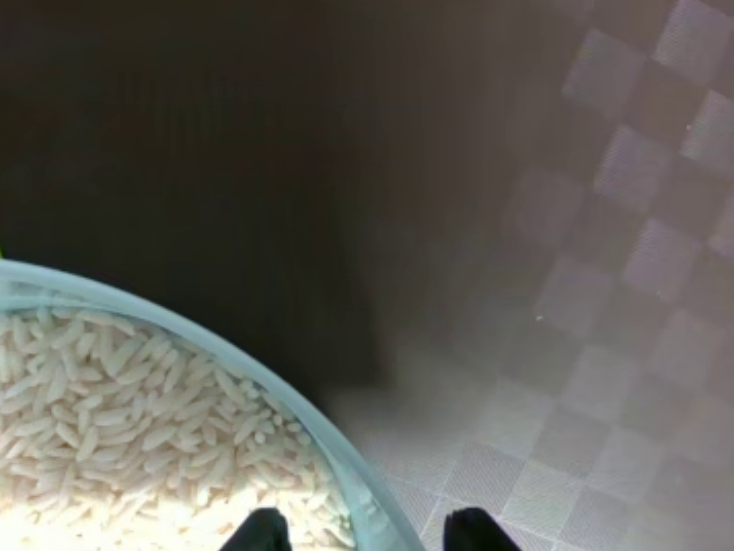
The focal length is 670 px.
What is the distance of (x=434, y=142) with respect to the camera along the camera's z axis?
0.121 m

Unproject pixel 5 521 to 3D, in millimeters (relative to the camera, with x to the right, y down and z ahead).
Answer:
(-59, 40, 107)

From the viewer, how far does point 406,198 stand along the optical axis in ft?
0.397

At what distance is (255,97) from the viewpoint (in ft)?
0.386

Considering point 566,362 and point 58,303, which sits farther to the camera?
point 566,362

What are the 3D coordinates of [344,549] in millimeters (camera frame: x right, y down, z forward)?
(-4, 45, 108)

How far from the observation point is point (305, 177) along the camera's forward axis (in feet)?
0.392

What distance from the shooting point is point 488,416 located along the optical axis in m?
0.126

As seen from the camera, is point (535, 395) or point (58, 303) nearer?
point (58, 303)

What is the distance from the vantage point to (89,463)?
0.105 metres

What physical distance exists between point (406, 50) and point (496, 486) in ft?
0.271

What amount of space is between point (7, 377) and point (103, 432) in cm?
1.7

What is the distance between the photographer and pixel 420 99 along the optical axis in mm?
120

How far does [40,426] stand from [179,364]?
24 mm

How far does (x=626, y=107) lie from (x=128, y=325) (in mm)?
95

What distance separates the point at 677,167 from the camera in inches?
4.90

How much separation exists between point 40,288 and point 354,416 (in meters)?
0.058

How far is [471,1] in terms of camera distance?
11.9 centimetres

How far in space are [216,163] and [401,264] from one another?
0.037m

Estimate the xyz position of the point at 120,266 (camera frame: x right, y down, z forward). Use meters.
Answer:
(-0.044, -0.002, 0.118)
